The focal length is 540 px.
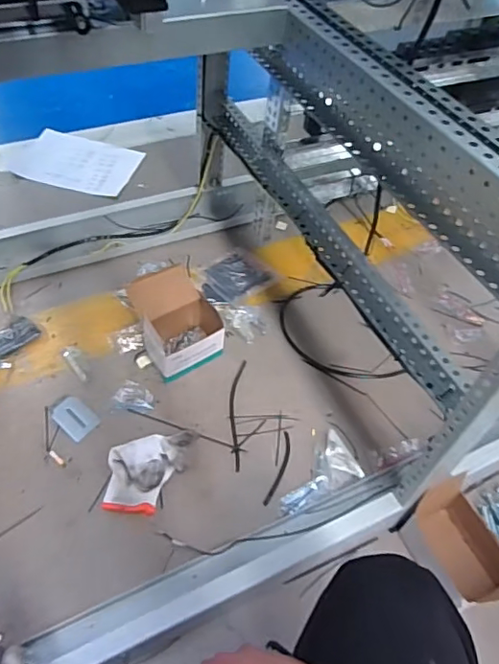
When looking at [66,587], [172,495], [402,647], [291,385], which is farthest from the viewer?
[291,385]

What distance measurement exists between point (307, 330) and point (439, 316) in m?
0.307

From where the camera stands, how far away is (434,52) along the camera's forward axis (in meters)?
0.979

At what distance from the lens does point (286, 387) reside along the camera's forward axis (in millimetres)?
1023

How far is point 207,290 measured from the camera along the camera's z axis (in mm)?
1117

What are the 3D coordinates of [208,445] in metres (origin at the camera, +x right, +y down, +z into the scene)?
(-0.071, 0.190, 0.936)

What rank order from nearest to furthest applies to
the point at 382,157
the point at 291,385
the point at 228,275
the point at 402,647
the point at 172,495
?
the point at 402,647 → the point at 382,157 → the point at 172,495 → the point at 291,385 → the point at 228,275

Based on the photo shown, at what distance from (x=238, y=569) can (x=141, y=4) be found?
726 mm

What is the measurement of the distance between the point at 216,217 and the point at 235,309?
297mm

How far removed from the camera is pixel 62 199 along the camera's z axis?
57.45 inches

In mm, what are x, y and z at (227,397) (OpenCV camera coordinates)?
(-40, 117, 996)

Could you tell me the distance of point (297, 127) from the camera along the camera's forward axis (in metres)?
0.990

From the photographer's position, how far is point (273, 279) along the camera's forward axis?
1183 millimetres

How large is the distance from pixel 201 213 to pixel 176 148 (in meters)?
0.309

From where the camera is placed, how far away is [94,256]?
1.159m

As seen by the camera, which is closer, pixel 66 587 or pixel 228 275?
pixel 66 587

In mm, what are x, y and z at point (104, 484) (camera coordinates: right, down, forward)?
(-232, 241, 876)

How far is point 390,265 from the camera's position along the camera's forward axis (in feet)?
4.115

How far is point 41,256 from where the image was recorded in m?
1.121

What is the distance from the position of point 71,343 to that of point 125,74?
102.4 centimetres

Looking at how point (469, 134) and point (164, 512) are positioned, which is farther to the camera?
point (164, 512)

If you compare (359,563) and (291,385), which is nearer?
(359,563)

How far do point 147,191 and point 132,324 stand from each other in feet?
1.442
